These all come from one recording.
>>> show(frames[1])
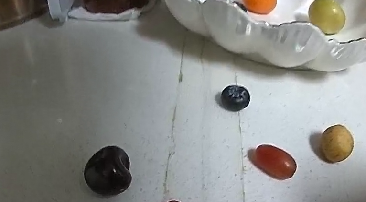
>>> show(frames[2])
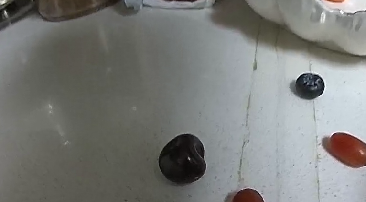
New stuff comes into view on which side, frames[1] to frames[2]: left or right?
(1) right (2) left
2
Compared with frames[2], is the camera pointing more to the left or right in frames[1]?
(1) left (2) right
2
